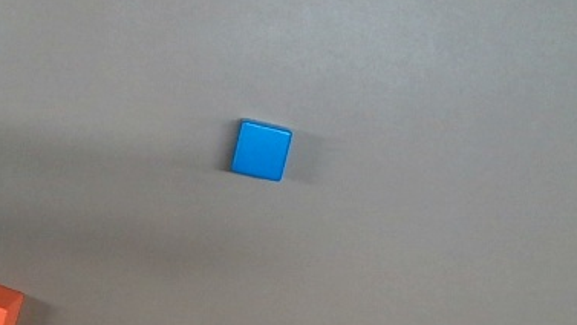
How broad is the blue block? A rough figure will do.
5 cm
depth of the blue block
A rough figure will do.
57 cm
